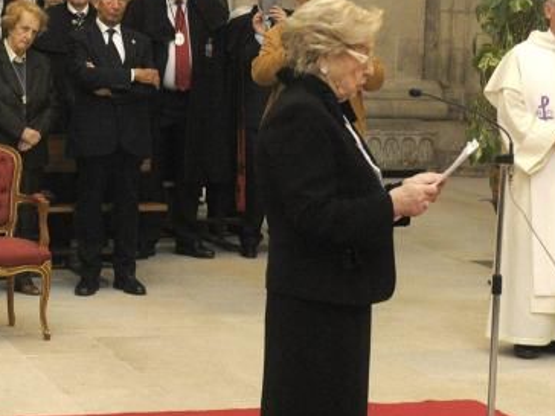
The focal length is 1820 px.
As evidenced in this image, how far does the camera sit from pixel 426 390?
300 inches

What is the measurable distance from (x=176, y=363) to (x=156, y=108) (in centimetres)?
336

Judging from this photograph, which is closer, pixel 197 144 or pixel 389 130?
pixel 197 144

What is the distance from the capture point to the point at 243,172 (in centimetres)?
1112

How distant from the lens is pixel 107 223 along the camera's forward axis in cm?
1083

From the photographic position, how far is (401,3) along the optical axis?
16.2 meters

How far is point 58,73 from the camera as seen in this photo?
10082 mm

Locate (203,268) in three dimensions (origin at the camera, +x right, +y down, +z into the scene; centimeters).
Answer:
(-44, 36, 1070)

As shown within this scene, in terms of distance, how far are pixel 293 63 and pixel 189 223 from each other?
650 centimetres

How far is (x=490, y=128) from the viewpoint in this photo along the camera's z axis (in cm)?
1324

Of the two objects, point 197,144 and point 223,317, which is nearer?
point 223,317

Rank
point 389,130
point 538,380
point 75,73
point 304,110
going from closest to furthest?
point 304,110 → point 538,380 → point 75,73 → point 389,130

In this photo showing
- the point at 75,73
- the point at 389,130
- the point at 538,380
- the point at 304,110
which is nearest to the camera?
the point at 304,110

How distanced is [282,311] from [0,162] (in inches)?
167

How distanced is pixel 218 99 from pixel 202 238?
35.9 inches

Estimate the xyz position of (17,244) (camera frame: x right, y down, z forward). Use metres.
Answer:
(-1.20, 0.17, 8.34)

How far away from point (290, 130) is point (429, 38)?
462 inches

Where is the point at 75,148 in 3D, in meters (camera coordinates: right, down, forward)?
(-1.09, -0.32, 9.73)

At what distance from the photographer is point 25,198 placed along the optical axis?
30.7 feet

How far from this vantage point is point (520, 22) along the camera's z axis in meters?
12.1

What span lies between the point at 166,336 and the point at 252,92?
2.80 meters

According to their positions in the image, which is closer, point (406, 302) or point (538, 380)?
point (538, 380)

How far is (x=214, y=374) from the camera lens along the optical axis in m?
7.77
